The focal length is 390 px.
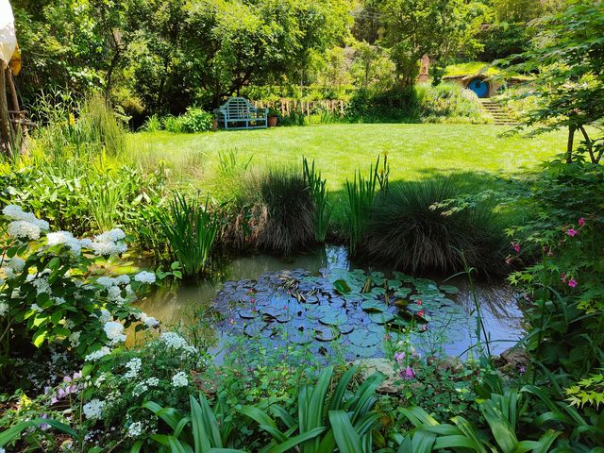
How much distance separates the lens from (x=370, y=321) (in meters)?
3.02

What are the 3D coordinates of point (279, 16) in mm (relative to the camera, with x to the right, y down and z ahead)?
(-762, -7214, 13539)

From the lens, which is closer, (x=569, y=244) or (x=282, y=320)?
(x=569, y=244)

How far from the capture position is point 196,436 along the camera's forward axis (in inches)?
52.8

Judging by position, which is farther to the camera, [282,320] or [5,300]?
[282,320]

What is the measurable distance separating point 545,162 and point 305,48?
13.5m

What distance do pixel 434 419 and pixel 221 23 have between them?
1405 cm

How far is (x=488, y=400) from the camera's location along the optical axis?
144 cm

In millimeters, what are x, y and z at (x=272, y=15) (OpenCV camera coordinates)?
(-1021, -7242, 13531)

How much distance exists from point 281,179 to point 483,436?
367cm

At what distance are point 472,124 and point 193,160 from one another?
1078cm

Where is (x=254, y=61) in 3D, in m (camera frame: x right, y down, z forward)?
(-1.64, -5.68, 13.59)

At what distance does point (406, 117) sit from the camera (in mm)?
15188

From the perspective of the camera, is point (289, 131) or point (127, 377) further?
point (289, 131)

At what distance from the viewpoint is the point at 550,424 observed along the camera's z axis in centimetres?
145

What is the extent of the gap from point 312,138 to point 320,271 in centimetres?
683

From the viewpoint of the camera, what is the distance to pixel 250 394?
160 centimetres

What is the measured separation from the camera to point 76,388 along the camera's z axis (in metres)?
1.72

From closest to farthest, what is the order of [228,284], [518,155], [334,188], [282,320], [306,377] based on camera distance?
[306,377] < [282,320] < [228,284] < [334,188] < [518,155]

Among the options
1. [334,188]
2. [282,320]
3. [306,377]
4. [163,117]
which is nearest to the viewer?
[306,377]

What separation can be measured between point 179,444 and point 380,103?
16.1 meters

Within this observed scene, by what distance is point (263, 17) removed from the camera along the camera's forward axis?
44.5 feet

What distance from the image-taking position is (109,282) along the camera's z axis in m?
2.03
